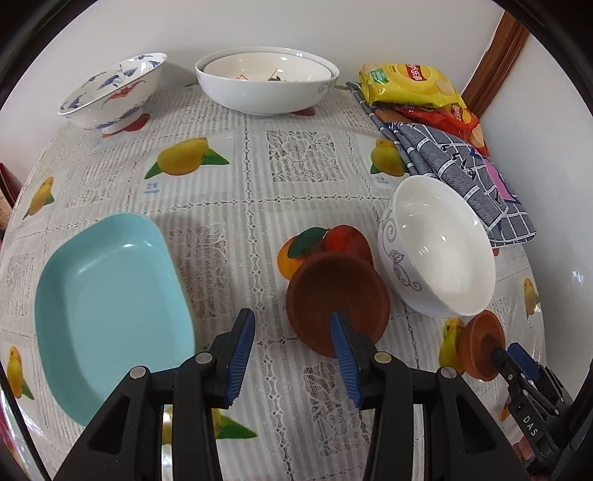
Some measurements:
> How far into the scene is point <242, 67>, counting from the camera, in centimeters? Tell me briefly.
Point <242, 67> sits 26.3 cm from the camera.
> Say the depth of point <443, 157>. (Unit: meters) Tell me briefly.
The camera sees point <443, 157> at a depth of 0.203 m.
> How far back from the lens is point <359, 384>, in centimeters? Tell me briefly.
Looking through the camera, point <359, 384> is about 6.8 cm away.
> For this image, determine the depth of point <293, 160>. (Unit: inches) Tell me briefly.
Along the camera's viewing axis, point <293, 160> is 8.9 in out.
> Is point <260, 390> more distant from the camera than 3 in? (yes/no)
yes
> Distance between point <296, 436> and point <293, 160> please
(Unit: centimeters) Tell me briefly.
Measured point to point, point <296, 436> and point <293, 160> are 25.1 cm apart.
